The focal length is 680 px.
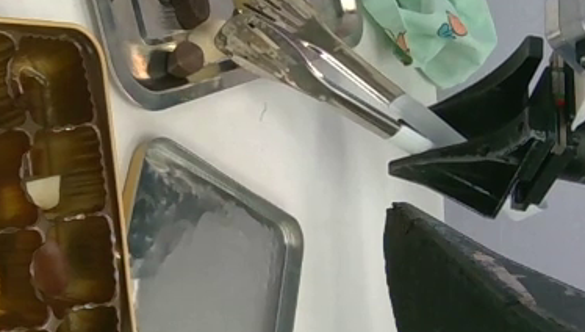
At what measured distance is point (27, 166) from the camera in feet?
0.950

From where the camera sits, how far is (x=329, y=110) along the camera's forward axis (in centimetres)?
61.7

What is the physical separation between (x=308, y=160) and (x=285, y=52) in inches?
6.30

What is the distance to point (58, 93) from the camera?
0.309m

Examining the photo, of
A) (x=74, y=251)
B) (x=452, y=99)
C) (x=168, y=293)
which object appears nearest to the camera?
(x=74, y=251)

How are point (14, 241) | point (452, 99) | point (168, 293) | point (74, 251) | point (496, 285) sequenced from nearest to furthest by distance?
point (496, 285) → point (14, 241) → point (74, 251) → point (168, 293) → point (452, 99)

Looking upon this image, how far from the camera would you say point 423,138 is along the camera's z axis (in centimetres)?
50.4

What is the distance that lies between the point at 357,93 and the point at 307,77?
3.8cm

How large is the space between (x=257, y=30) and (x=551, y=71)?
18.6cm

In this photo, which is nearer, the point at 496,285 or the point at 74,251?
the point at 496,285

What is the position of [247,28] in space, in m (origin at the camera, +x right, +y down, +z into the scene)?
(-0.031, -0.091, 0.444)

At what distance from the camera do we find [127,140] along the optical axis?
1.316ft

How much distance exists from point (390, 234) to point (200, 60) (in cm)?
31.9

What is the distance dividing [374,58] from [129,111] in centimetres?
35.9

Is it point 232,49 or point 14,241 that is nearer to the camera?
point 14,241

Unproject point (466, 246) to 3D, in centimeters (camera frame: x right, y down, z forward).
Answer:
(2.8, 1.3, 11.7)

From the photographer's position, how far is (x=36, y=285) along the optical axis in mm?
293

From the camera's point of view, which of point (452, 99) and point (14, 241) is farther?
point (452, 99)

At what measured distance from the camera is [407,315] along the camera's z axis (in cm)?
13.9

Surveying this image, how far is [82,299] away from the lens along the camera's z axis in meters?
0.310

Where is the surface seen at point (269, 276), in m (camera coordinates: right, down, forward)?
(-0.019, 0.082, 0.510)

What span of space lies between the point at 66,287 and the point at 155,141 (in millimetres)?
132

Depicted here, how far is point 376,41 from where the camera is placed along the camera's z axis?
71.3cm
